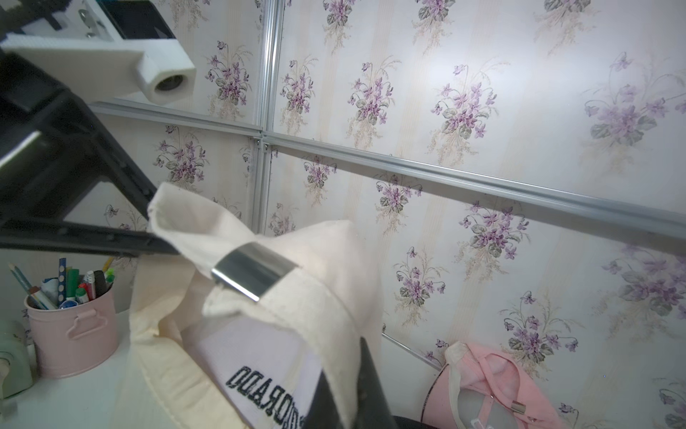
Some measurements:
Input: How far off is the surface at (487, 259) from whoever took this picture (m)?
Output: 0.499 m
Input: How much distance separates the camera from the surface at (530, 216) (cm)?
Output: 45.3 cm
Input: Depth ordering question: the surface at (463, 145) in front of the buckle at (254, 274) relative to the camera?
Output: nope
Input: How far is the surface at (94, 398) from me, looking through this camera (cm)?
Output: 35.1 cm
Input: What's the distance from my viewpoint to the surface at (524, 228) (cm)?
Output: 46.0 cm
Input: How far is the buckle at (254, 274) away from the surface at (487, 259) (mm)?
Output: 534 mm
